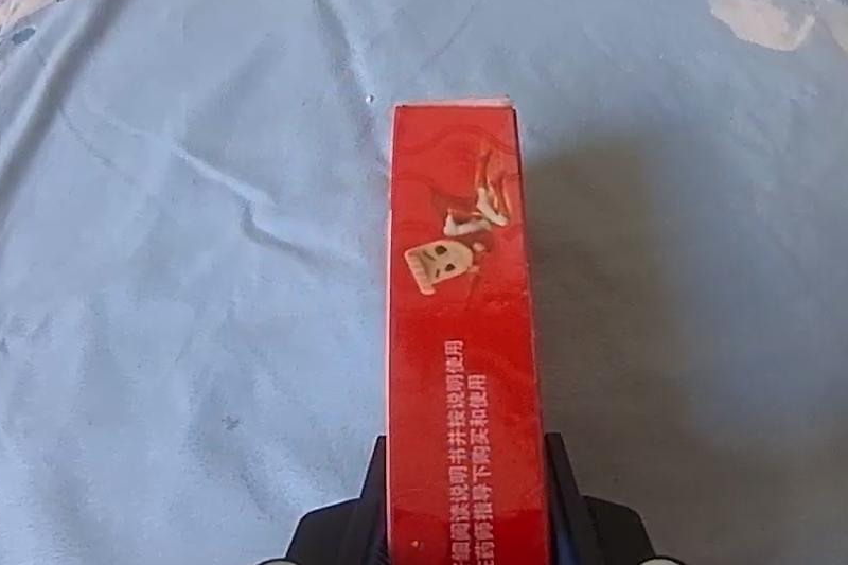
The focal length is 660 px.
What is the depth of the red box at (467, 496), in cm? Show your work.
Physical size ≈ 2.3 cm
Opposite edges: (389, 499), (545, 494)
Size in pixels = √((545 - 389)² + (499 - 494)²) = 156 px
Depth = focal length · physical size / size in pixels = 660 · 2.3 / 156 = 9.7 cm
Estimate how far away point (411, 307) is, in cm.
10.4
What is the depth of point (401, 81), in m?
0.18
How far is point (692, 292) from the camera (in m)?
0.15
